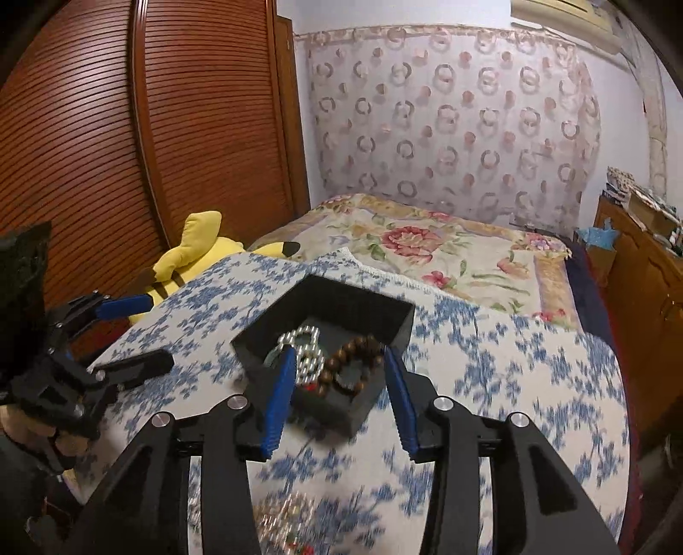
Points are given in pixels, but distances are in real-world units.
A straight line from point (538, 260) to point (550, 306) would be 31.7 cm long.
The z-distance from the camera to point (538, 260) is 87.5 cm.
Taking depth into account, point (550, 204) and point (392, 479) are 209.7 cm apart.
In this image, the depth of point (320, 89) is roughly 171.9 cm.
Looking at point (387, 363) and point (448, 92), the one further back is point (448, 92).
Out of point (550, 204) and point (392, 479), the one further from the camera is point (550, 204).
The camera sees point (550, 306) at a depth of 66.0 cm.
